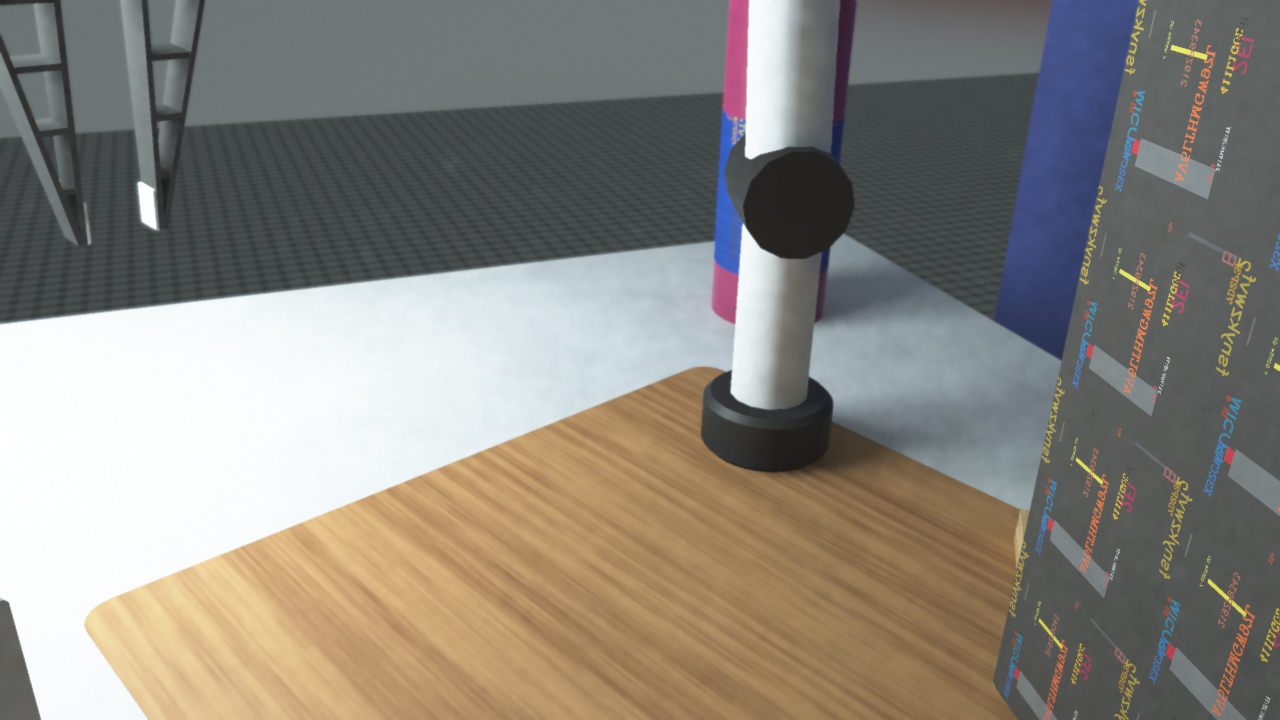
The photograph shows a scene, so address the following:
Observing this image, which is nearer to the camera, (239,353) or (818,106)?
(818,106)

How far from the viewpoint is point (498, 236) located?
337.8 cm

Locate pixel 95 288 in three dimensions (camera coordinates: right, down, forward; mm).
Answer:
(-1443, -189, 2918)

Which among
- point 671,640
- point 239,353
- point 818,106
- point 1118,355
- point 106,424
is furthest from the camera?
point 239,353

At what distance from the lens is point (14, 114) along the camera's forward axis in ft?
1.730

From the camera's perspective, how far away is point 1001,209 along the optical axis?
12.371 feet

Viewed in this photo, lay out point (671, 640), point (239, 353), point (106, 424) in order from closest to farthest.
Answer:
point (671, 640), point (106, 424), point (239, 353)

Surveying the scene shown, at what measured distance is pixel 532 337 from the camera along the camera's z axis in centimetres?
80.4

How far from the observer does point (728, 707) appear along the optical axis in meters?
0.468

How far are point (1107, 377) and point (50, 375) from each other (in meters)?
0.650

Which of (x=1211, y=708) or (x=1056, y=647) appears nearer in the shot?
(x=1211, y=708)

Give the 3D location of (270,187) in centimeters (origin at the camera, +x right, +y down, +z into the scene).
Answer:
(-126.3, -59.0, 376.5)

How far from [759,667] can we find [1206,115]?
0.289 meters

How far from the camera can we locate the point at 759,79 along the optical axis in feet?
1.854

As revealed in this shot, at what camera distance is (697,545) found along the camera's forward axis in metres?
0.574

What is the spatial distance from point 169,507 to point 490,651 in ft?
0.709

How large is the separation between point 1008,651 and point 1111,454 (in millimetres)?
121

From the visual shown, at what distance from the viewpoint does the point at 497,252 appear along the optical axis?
325.1cm

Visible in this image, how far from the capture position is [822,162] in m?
0.566

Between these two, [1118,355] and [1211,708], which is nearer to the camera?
[1211,708]

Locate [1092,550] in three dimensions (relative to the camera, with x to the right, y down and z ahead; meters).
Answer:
(0.166, 0.070, 0.404)

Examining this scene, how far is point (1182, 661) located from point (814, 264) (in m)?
0.301

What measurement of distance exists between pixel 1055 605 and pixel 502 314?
1.661 ft
